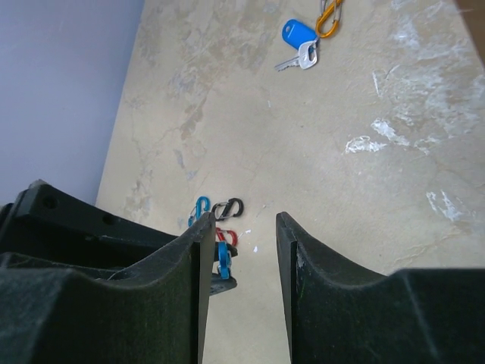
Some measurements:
(1) Is the gripper's horizontal pixel coordinate larger or smaller than the silver key at (x=301, y=60)'s, when x is measured from the left edge of the camera image?
Solution: smaller
(2) Would a person facing the camera need to reach to their right to get the orange clip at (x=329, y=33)?
Solution: no
(3) To set a sponge in the opposite half of the image from the orange clip, should the robot put it in the left or right half?
Solution: left
